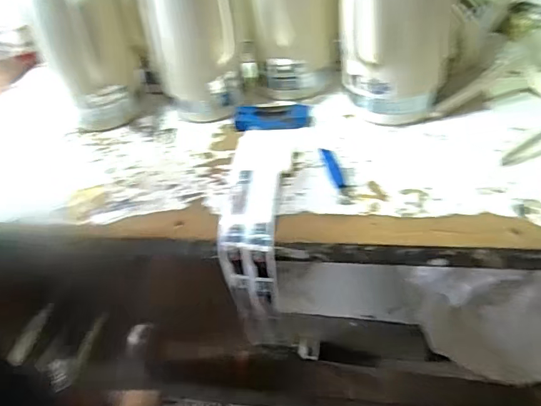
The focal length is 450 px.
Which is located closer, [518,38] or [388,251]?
[388,251]

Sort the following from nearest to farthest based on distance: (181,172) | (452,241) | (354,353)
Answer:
1. (452,241)
2. (181,172)
3. (354,353)

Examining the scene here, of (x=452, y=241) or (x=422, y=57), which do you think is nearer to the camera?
(x=452, y=241)

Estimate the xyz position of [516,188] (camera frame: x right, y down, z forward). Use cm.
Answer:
(32.0, -2.0, 61.5)

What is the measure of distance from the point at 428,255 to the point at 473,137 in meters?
0.236

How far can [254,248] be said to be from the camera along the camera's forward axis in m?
0.615

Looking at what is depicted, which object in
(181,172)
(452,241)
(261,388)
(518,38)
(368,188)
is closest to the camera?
(452,241)

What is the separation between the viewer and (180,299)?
139.6cm

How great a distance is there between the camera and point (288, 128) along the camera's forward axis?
2.525 feet

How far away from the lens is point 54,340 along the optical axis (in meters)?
1.224

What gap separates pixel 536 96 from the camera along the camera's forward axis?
0.764 metres

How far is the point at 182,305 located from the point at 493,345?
863 millimetres

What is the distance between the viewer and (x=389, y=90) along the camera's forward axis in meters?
0.712

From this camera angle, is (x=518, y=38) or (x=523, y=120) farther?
(x=518, y=38)

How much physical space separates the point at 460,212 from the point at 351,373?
58.8cm

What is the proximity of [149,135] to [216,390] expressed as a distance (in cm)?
52.2

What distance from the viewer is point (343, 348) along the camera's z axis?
1.074 metres

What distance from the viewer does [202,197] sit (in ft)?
2.169

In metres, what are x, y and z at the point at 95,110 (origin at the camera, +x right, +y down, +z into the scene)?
(-0.325, -0.170, 0.807)

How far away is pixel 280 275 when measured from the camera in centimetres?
109.5

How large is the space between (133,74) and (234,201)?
0.387 metres

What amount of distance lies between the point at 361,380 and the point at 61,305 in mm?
800

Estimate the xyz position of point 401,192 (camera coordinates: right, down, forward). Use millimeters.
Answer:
(179, -16, 637)
